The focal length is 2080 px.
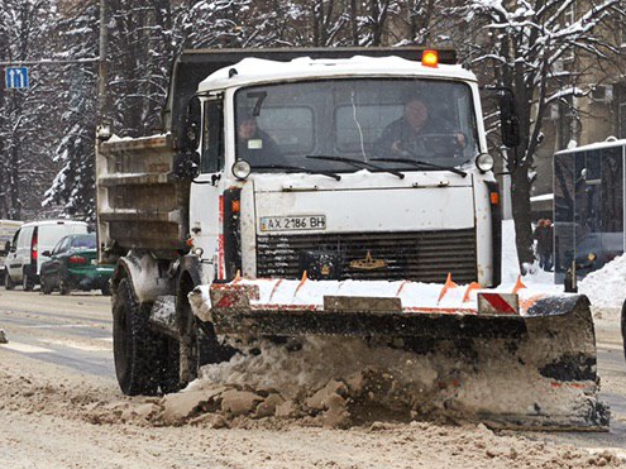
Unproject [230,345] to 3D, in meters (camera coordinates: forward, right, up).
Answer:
(14.19, -0.56, -0.76)

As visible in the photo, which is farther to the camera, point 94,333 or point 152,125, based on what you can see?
point 152,125

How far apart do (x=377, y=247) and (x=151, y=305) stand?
255 cm

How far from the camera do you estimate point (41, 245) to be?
53.2 meters

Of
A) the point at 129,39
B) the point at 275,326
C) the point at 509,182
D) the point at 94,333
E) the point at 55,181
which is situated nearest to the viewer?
the point at 275,326

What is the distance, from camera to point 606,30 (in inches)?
1956

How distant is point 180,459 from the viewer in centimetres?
1175

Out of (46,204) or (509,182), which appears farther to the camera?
(46,204)

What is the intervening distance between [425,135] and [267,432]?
289 cm

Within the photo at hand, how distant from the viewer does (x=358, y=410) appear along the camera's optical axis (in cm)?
1407

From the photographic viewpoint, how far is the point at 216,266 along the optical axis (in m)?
14.7

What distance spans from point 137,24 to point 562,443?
4702 centimetres

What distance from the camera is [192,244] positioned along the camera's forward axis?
49.6ft

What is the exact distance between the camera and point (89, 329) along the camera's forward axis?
2984 cm

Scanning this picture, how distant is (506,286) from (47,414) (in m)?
3.46

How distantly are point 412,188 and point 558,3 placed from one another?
106 ft

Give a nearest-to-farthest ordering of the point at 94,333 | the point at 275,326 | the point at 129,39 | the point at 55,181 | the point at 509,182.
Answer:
the point at 275,326, the point at 94,333, the point at 509,182, the point at 129,39, the point at 55,181

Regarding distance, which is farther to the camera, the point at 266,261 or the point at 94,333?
the point at 94,333

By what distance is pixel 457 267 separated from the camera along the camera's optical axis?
48.6 ft

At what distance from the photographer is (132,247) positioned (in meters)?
17.5

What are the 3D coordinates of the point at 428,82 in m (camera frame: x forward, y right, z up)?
(15.25, 0.83, 1.10)

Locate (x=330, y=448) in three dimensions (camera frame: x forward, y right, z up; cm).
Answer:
(1233, 10, -126)

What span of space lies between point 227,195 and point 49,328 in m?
15.8
